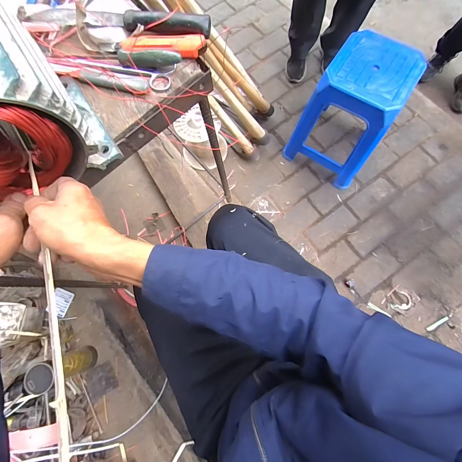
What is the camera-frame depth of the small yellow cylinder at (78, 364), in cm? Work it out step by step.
Edges: (63, 367), (97, 354)
Real size parallel to the image plane ≈ 10.2 cm
Size in the image = √((97 − 63)² + (367 − 354)²) = 36 px
Focal length ≈ 250 px
Distance = focal length × real size ÷ size in the image = 250 × 10.2 ÷ 36 = 70.8 cm
